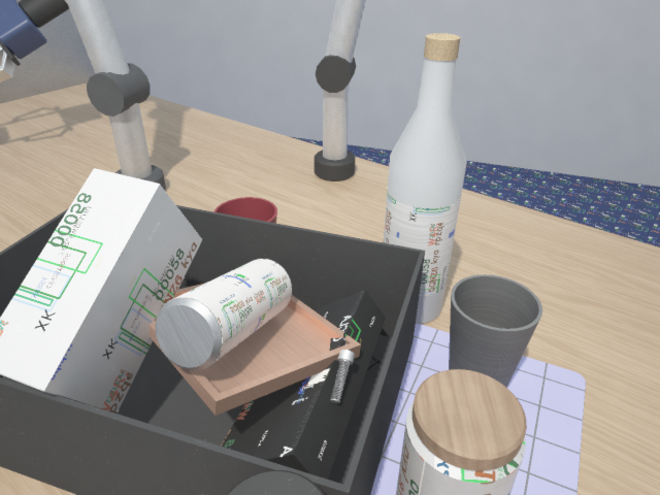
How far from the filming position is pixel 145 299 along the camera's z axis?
0.412 metres

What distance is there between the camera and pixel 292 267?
554 millimetres

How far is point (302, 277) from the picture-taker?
1.828 feet

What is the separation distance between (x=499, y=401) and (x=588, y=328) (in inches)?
12.33

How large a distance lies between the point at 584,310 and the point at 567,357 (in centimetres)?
9.1

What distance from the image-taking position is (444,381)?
0.347 meters

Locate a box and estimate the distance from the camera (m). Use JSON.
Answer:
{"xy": [97, 292], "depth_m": 0.357}

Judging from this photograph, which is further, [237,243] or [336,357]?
[237,243]

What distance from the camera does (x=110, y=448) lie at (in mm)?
350

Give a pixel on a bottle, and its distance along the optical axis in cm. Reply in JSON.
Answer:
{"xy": [428, 175], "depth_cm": 48.4}

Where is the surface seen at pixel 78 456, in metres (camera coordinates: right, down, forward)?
(-0.182, 0.152, 0.373)

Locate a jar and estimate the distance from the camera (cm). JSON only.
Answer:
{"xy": [462, 437], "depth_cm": 31.0}

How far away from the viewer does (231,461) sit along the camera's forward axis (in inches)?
12.21

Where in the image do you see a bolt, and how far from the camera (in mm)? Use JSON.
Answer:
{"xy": [340, 374], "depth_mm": 400}

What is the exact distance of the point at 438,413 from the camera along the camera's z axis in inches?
12.80

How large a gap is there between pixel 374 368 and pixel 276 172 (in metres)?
0.496

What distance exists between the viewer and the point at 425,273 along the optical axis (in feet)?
1.793

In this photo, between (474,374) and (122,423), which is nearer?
(122,423)

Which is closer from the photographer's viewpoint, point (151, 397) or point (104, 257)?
point (104, 257)

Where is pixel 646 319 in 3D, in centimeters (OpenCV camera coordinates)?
(36.9, 8.4, 60.0)

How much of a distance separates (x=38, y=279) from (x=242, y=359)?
16.0 cm
